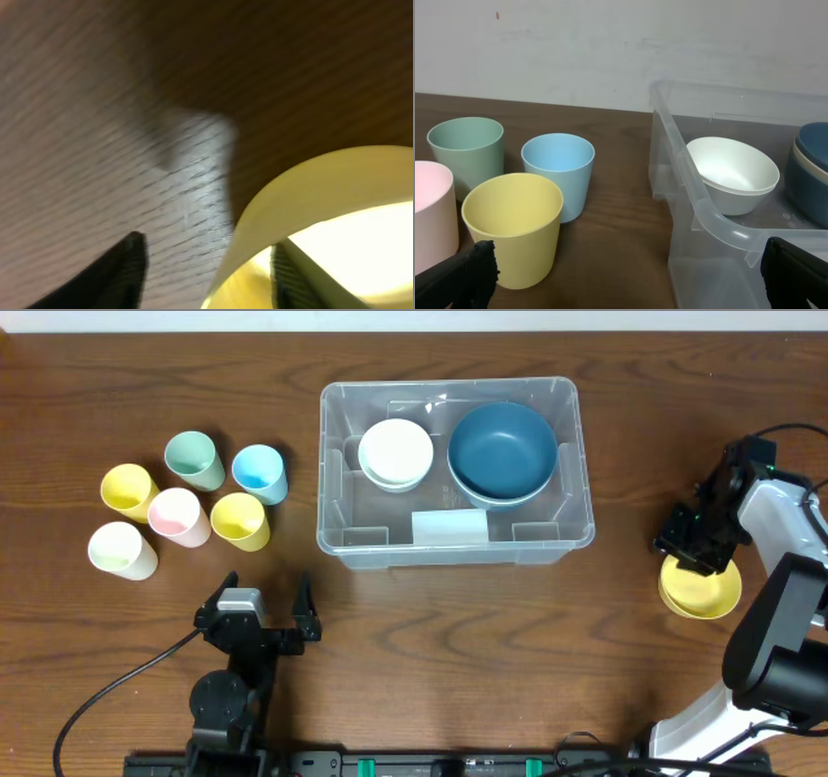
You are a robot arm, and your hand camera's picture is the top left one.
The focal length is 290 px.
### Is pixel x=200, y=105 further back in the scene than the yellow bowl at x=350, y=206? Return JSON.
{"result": true}

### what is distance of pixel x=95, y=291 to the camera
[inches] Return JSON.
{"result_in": 2.5}

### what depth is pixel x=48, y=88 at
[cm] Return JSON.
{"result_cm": 10.6}

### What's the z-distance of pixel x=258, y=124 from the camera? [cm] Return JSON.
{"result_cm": 10.3}

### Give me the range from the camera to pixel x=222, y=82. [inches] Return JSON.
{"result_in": 3.8}

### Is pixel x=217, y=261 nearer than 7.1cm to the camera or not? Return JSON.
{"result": false}

